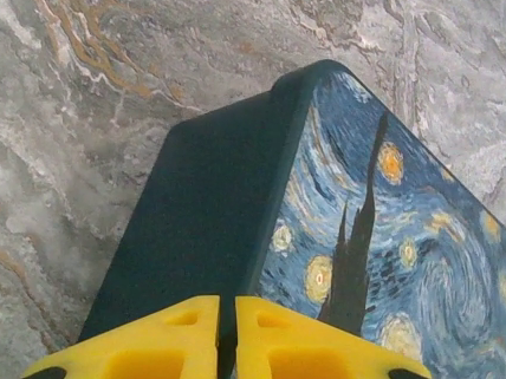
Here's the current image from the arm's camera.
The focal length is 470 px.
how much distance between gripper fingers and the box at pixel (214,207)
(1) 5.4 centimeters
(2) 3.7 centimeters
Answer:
(2) 3.7 centimeters
